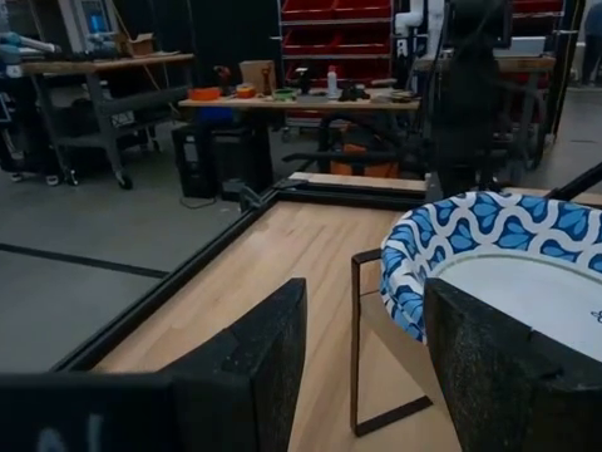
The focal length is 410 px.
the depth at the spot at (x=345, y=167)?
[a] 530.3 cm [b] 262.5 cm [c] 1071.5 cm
b
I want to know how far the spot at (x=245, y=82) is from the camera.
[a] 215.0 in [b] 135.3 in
b
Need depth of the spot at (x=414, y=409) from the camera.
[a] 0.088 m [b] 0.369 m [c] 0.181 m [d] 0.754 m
b
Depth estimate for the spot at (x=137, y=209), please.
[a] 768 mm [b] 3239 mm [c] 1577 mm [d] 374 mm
b
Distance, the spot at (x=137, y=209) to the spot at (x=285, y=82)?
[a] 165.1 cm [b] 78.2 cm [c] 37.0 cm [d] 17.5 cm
a
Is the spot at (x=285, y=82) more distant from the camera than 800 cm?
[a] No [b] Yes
a
